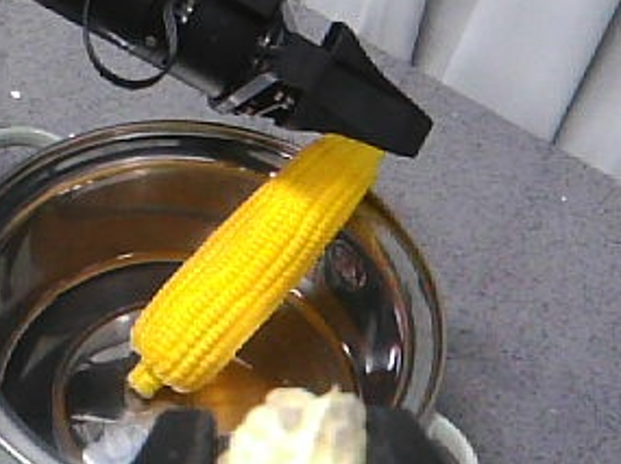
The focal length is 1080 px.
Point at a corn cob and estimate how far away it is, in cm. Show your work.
Position in the image: (225, 292)
Edges: (214, 232), (285, 295)
Span in the image = sqrt((285 - 214)**2 + (295 - 232)**2) = 95 px
Physical span ~ 4.8 cm
Depth = focal length * physical span / span in the image = 1080 * 4.8 / 95 = 54.6 cm
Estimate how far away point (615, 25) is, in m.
0.772
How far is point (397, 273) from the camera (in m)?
0.545
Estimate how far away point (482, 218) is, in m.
0.769
